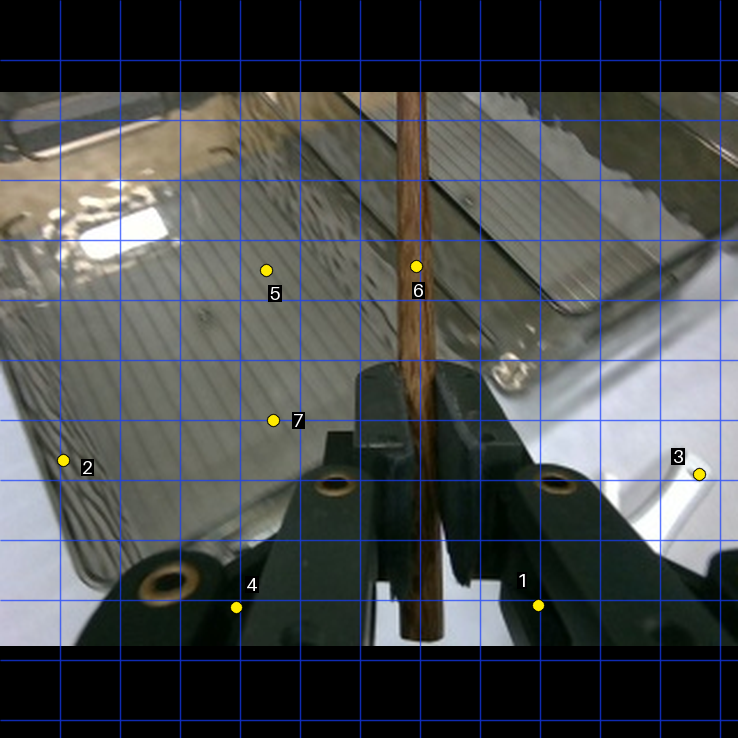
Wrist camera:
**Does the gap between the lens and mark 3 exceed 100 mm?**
yes

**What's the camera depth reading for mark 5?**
293 mm

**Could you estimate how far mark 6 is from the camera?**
120 mm

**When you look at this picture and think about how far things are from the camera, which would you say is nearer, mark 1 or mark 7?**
mark 1

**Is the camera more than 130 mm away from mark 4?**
no

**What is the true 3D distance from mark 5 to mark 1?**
259 mm

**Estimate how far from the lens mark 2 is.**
172 mm

